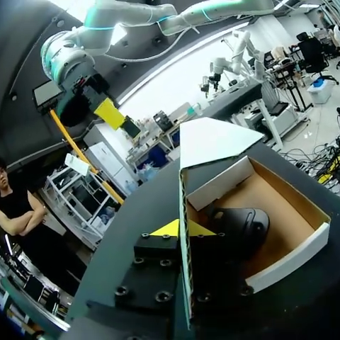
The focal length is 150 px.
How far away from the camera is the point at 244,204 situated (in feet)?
0.67

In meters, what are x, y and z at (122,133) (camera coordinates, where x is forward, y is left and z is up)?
(5.094, 1.710, 1.295)

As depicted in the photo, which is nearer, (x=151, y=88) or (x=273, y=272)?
(x=273, y=272)

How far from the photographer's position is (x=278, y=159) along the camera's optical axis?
219 millimetres

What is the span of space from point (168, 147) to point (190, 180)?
4.23 meters

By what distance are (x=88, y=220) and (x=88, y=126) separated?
3.35 m

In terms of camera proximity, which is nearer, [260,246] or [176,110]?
[260,246]

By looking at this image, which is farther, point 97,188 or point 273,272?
point 97,188

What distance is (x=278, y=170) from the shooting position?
201mm

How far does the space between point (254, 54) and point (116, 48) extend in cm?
326.7

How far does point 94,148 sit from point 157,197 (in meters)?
4.14

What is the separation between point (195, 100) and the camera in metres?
4.34

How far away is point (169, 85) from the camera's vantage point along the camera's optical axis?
4.28 metres

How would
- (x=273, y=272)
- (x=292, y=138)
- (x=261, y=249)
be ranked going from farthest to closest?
(x=292, y=138), (x=261, y=249), (x=273, y=272)

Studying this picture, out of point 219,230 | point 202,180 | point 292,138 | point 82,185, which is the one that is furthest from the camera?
point 82,185

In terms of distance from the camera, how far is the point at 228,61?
1049 millimetres

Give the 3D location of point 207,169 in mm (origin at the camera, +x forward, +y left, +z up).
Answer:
(407, -103, 3)

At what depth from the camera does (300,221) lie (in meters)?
0.11

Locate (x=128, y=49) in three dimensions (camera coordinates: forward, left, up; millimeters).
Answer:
(3012, 1236, 3258)

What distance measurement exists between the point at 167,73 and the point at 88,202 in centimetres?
435.9

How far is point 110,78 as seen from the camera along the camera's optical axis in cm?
387.9

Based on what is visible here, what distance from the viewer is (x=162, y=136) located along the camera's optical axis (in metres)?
4.43

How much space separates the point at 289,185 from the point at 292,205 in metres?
0.03
